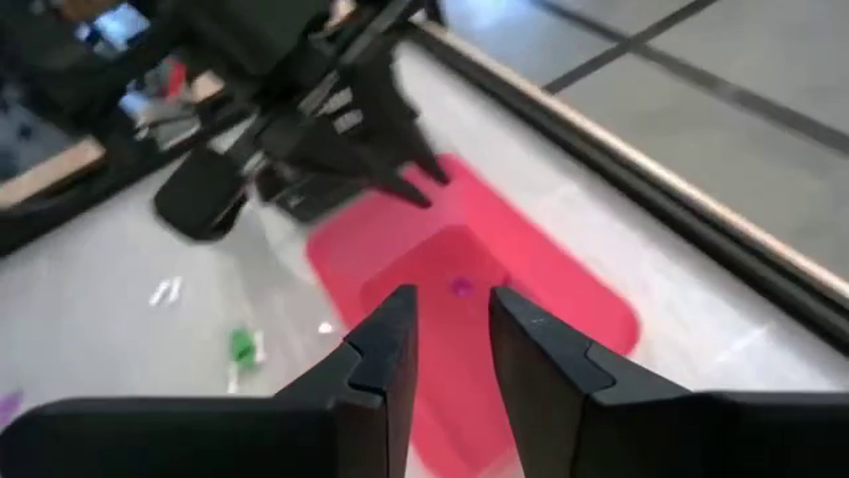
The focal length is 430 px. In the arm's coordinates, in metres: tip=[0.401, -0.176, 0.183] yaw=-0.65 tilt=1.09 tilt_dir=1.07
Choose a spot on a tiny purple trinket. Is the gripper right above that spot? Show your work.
Tiny purple trinket: at (460, 284)
Spot straight below the gripper: (528, 470)
Error right in the picture ≈ -0.030 m
Error up in the picture ≈ 0.123 m
Picture right, in the arm's axes = (cos(yaw), sin(yaw)) = (cos(-0.65), sin(-0.65)) = (0.796, -0.605)
Picture up, in the arm's axes = (-sin(yaw), cos(yaw)) = (0.605, 0.796)
Move = error right · picture right + error up · picture up = -0.030 · (0.796, -0.605) + 0.123 · (0.605, 0.796) = (0.051, 0.116) m
Goal = tip + move = (0.401, -0.176) + (0.051, 0.116) = (0.452, -0.060) m
Distance to move = √(0.051² + 0.116²) = 0.127 m
Lined up (within 0.02 m)? 0.127 ≥ 0.02, so no
